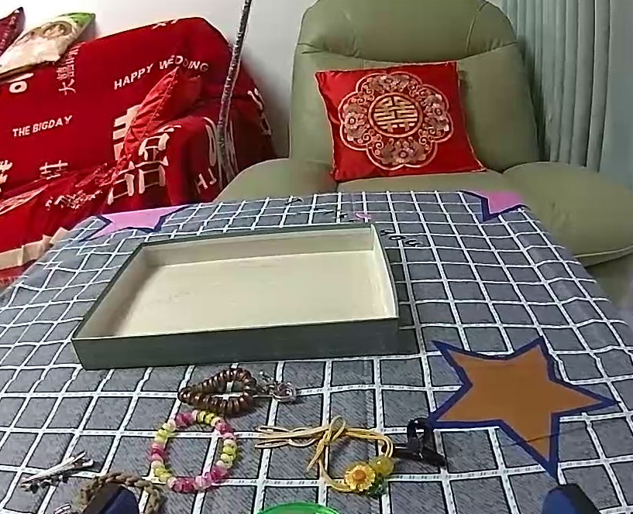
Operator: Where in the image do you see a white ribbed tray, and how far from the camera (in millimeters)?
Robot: I can't see the white ribbed tray here.
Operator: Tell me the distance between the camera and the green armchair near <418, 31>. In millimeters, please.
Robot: It's about 1382 mm away.
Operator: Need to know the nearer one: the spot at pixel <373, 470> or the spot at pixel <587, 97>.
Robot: The spot at pixel <373, 470>.
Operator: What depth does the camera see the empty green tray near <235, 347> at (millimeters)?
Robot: I'd estimate 381 mm.
